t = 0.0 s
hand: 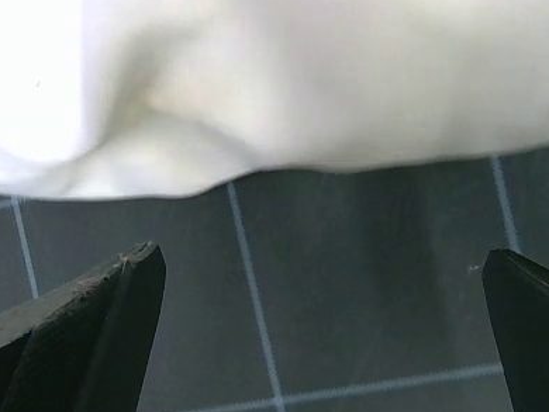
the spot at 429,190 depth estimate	8.1 in
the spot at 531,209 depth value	7.6 in
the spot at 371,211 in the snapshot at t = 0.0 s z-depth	8.4 in
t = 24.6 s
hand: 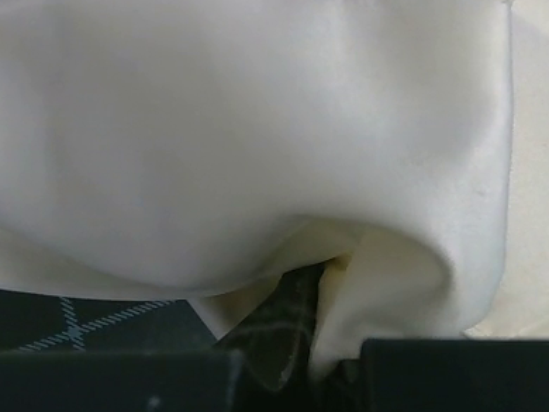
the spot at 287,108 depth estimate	3.3 in
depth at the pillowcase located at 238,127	3.5 in
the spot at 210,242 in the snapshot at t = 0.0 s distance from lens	9.2 in
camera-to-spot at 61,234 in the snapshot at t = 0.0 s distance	10.1 in
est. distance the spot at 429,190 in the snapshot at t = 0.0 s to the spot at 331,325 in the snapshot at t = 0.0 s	2.6 in
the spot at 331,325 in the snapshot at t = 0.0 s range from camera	8.6 in
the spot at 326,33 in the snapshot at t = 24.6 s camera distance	3.4 in
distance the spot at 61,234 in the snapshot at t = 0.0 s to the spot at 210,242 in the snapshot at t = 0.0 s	2.8 in
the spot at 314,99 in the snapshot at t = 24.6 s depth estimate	3.3 in
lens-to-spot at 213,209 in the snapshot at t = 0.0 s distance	9.2 in
